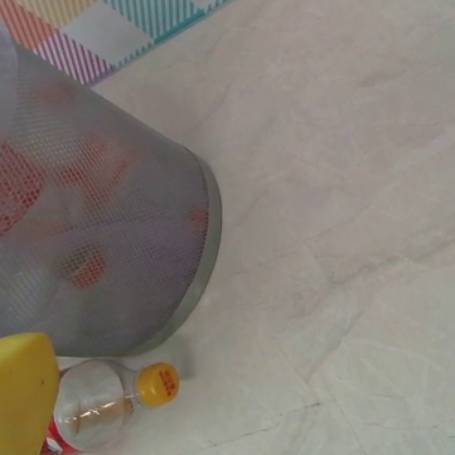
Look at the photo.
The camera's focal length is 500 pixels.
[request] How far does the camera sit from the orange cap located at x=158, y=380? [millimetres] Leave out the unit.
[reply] 367
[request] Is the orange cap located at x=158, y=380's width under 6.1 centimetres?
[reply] Yes
